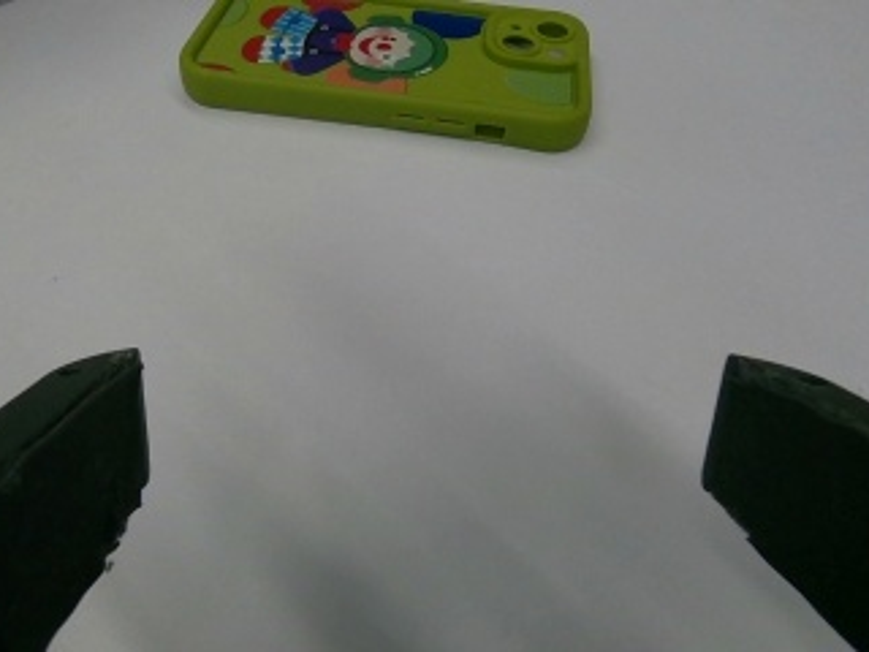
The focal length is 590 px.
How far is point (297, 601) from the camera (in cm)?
12.5
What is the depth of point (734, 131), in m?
0.22
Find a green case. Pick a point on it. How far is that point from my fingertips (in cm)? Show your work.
Where the fingertips would meet: at (413, 360), depth ≈ 11.2 cm
Green case: at (433, 66), depth ≈ 21.9 cm
Ahead = object depth − fingertip depth = 21.9 − 11.2 = 10.7 cm
Right of the fingertips ≈ 1.6 cm
Down from the fingertips ≈ -10.3 cm
Total distance = √(ahead² + right² + down²) = √(10.7² + 1.6² + (-10.3)²) = 14.9 cm
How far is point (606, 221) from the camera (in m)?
0.19
